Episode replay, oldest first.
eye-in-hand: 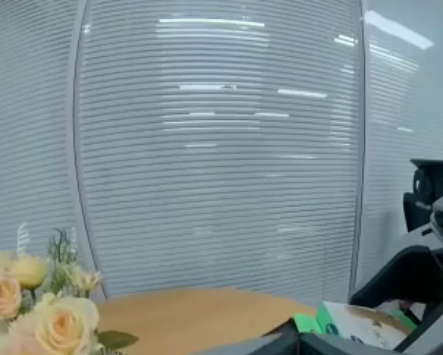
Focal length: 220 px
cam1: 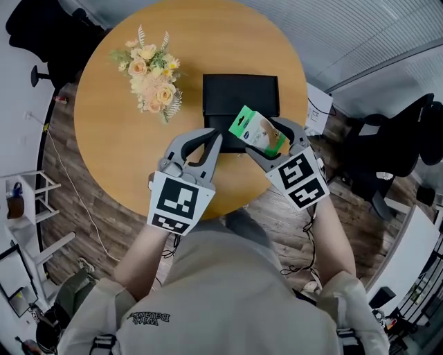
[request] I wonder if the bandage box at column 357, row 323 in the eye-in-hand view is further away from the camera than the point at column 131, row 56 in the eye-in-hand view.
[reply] no
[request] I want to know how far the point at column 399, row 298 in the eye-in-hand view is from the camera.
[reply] The point at column 399, row 298 in the eye-in-hand view sits about 5.9 inches away.
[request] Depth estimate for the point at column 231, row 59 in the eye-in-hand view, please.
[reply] 30.8 inches or so.
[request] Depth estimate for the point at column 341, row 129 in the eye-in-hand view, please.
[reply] I'd say 31.7 inches.
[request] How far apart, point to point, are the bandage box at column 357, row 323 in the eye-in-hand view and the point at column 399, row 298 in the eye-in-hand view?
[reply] About 2.7 inches apart.
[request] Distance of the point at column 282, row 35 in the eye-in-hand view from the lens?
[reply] Estimated at 30.8 inches.
